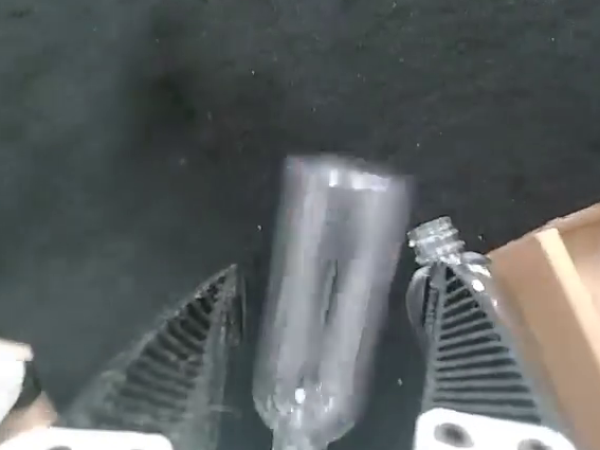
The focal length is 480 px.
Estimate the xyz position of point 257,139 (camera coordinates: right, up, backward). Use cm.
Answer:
(-1.8, 3.7, -20.4)

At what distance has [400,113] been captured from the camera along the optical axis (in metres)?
0.211

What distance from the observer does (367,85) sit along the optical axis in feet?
0.702

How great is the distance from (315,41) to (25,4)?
129 mm

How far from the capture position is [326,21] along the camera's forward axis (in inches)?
8.71

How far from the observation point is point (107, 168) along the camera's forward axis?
197mm

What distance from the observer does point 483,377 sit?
0.307ft

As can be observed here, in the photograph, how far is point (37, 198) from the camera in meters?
0.193

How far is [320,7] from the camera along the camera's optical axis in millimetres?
223

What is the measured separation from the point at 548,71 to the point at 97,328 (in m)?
0.225

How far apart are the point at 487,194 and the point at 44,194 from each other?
0.598ft

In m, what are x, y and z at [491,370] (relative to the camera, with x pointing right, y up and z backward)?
(0.038, -0.029, -0.094)

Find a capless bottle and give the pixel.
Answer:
(330, 333)

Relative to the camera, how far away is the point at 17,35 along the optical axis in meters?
0.210

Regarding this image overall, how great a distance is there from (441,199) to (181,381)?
0.466 ft
